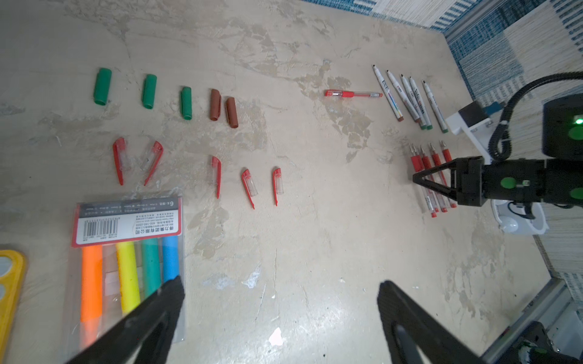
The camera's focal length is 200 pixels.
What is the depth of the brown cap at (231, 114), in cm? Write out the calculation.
Physical span ≈ 4.4 cm
Edge pixels: (229, 97), (234, 128)
Span in the image = √((234 - 229)² + (128 - 97)²) = 31 px
Distance = focal length · physical span / span in the image = 200 · 4.4 / 31 = 28.4 cm
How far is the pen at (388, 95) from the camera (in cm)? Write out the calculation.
Physical span ≈ 13.3 cm
Edge pixels: (373, 64), (401, 120)
Span in the image = √((401 - 373)² + (120 - 64)²) = 63 px
Distance = focal length · physical span / span in the image = 200 · 13.3 / 63 = 42.2 cm
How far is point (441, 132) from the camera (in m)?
0.488
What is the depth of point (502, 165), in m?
0.302
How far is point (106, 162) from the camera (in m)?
0.227
